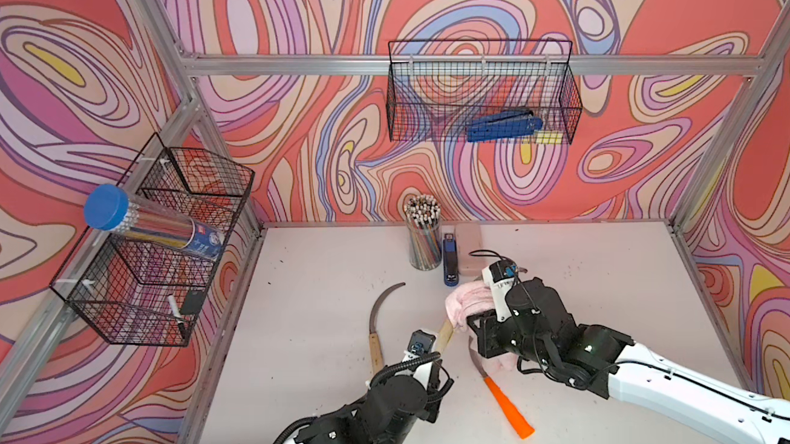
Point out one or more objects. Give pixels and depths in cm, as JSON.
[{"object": "cup of coloured pencils", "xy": [424, 242], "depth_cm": 105.1}, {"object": "blue stapler", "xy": [450, 245], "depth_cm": 114.0}, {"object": "blue cap pencil tube", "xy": [207, 241], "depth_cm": 77.5}]
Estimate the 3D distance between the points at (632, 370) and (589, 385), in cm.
5.6
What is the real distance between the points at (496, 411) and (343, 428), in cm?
41.2
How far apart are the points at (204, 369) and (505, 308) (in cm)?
72.9
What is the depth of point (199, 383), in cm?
98.5
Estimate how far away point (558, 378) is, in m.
0.572
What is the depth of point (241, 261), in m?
1.200
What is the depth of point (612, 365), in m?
0.527
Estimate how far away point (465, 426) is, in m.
0.881
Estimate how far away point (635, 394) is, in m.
0.523
